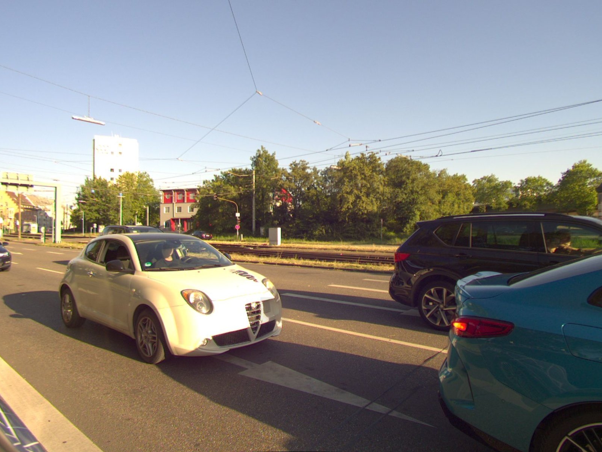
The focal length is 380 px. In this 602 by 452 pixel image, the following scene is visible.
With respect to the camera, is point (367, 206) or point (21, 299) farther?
point (367, 206)

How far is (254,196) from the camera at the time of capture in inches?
2412

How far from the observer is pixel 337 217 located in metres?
52.4

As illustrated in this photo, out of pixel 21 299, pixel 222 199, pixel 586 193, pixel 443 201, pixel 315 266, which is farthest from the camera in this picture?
pixel 586 193

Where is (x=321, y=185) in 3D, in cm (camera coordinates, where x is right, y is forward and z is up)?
(350, 6186, 640)

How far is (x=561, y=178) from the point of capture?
76368 mm

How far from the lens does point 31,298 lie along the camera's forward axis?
8391 mm

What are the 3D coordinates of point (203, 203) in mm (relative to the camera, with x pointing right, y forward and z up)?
(-17563, 67719, 3920)

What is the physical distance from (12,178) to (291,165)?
34.2 meters

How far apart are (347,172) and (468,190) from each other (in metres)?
26.0

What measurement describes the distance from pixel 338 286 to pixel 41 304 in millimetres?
6693

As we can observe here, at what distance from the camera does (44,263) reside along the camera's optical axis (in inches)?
684

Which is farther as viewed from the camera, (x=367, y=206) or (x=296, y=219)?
(x=296, y=219)

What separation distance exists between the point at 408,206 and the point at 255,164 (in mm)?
28372

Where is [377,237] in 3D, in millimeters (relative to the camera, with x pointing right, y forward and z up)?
(9591, 47288, -1399)

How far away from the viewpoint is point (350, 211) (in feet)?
152

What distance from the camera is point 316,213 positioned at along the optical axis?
173ft

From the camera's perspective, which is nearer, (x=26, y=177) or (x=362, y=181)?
(x=26, y=177)

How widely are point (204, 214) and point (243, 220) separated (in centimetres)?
976

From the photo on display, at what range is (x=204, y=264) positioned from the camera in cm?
493

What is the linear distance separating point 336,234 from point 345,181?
695cm

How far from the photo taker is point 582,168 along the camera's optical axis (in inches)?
2790

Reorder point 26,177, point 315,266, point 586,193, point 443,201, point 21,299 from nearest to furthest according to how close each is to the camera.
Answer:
point 21,299, point 315,266, point 26,177, point 443,201, point 586,193
